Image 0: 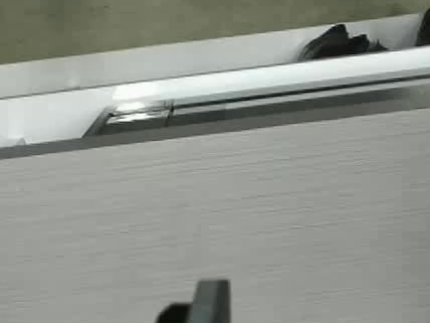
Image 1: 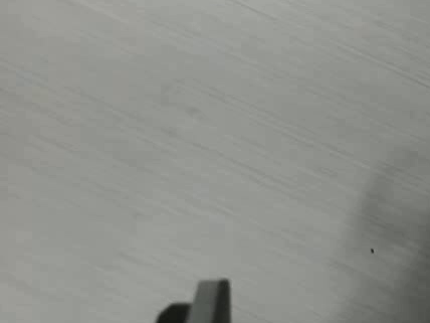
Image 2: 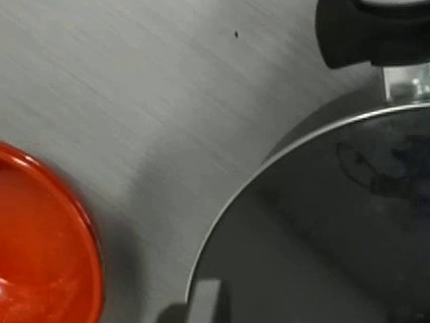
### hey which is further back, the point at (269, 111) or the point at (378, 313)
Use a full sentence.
When the point at (269, 111) and the point at (378, 313) are compared by camera distance, the farther is the point at (269, 111).

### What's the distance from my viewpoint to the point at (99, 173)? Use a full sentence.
The image puts the point at (99, 173) at a depth of 49.4 cm.

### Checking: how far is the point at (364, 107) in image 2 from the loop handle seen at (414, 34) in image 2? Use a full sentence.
The real-world distance between the point at (364, 107) in image 2 and the loop handle seen at (414, 34) in image 2 is approximately 3.8 cm.

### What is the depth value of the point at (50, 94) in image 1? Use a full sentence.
In camera coordinates, the point at (50, 94) in image 1 has a depth of 52.6 cm.

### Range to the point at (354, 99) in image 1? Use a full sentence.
Measured from the camera, the point at (354, 99) in image 1 is 47.5 cm away.

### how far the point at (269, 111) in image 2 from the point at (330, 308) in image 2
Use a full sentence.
The point at (269, 111) in image 2 and the point at (330, 308) in image 2 sit about 15.7 cm from each other.

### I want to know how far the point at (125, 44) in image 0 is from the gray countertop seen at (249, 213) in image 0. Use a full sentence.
Measured point to point, the point at (125, 44) in image 0 and the gray countertop seen at (249, 213) in image 0 are 101.4 cm apart.

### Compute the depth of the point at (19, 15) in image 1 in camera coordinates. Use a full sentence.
The point at (19, 15) in image 1 lies at roughly 51.8 cm from the camera.

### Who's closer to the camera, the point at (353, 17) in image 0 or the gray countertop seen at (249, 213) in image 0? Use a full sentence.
Between the point at (353, 17) in image 0 and the gray countertop seen at (249, 213) in image 0, the lens is nearest to the gray countertop seen at (249, 213) in image 0.

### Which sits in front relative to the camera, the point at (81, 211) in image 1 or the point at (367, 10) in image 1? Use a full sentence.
Weighing the point at (81, 211) in image 1 against the point at (367, 10) in image 1 for camera distance, the nearer is the point at (367, 10) in image 1.

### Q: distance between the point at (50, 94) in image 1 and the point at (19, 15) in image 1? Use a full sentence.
The distance separating the point at (50, 94) in image 1 and the point at (19, 15) in image 1 is roughly 5.5 cm.

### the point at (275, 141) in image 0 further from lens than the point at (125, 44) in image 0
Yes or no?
No

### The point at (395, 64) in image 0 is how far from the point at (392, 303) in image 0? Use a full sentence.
The vector from the point at (392, 303) in image 0 to the point at (395, 64) in image 0 has a length of 48.4 cm.

